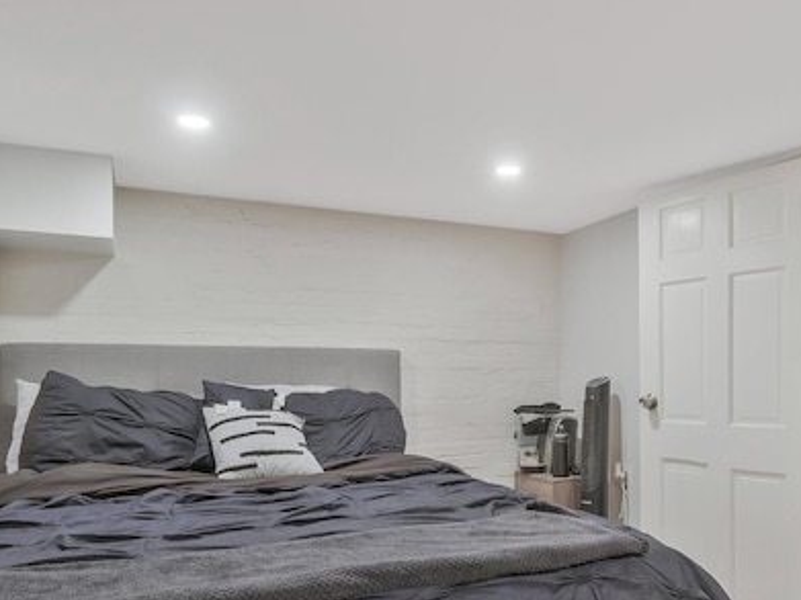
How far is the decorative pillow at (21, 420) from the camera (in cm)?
293.8
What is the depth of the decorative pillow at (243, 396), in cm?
323.8
